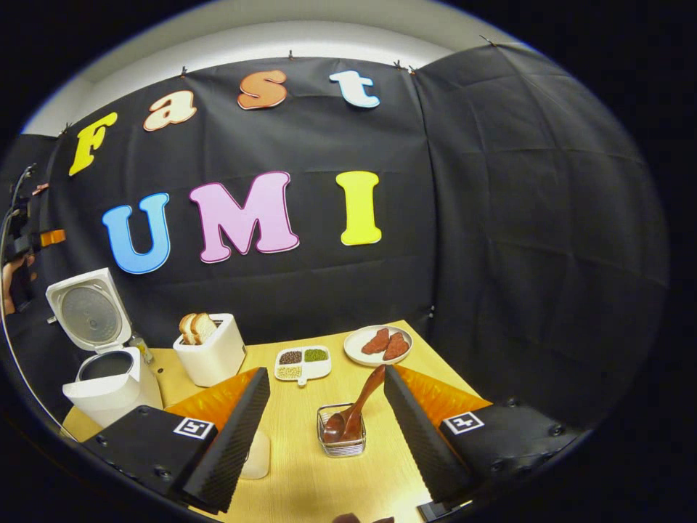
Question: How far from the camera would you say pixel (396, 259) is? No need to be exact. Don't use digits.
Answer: Ninety-two centimetres.

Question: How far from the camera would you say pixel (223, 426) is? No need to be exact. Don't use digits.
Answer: Six centimetres.

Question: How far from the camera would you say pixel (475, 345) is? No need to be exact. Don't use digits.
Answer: Eighty-five centimetres.

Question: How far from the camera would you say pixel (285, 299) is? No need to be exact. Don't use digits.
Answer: Eighty-one centimetres.

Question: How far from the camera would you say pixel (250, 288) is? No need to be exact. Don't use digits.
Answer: Seventy-seven centimetres.

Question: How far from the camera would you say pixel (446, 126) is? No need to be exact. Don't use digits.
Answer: Seventy-nine centimetres.

